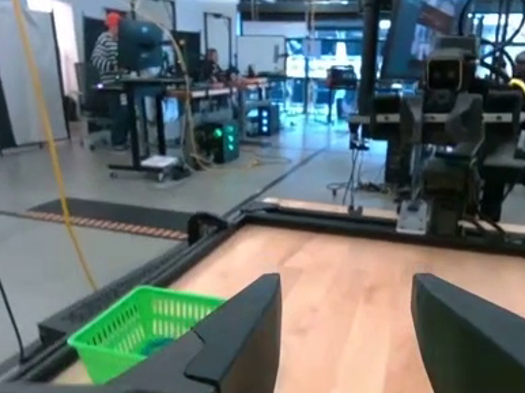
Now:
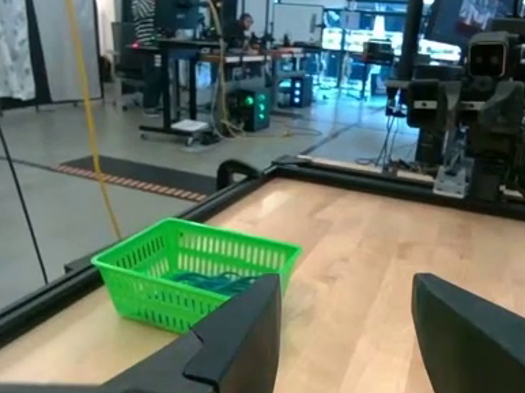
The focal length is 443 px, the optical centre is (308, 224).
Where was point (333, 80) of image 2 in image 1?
[300, 106]
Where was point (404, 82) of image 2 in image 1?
[365, 114]
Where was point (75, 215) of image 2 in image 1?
[46, 262]
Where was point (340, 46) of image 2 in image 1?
[304, 73]
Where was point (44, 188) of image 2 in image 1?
[11, 236]
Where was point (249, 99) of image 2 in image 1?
[217, 132]
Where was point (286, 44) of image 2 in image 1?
[251, 74]
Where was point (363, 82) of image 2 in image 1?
[329, 106]
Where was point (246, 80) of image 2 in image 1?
[214, 113]
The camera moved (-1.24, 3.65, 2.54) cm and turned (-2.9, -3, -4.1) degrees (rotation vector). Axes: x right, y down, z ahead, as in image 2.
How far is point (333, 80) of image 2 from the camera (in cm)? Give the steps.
Match in image 1: (300, 106)
Lens distortion: small
Corrected for the turn = (300, 106) rotated by (2.9, 3, 4.1) degrees = (333, 82)
Disparity in y = 82 − 80 = 2 px, too small to triangulate
Depth ≈ 537.4 cm
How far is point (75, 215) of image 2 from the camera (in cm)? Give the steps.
Match in image 1: (46, 262)
Lens distortion: small
Corrected for the turn = (46, 262) rotated by (2.9, 3, 4.1) degrees = (76, 221)
Disparity in y = 221 − 215 = 6 px, too small to triangulate
Depth ≈ 259.2 cm
